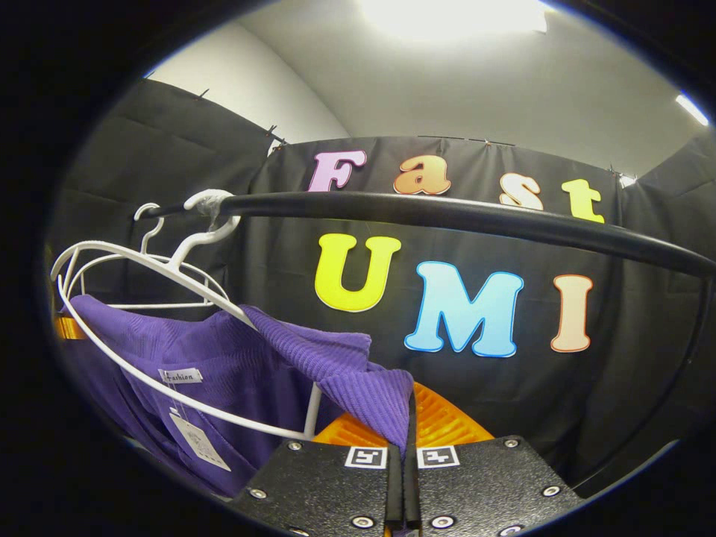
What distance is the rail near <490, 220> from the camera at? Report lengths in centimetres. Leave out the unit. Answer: 10.9
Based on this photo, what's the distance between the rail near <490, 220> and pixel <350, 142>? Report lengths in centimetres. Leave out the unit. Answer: 119.8
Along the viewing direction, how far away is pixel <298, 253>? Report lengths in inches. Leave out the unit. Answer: 37.1
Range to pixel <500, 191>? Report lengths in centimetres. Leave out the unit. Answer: 74.6
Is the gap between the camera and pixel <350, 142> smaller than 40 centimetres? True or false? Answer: false
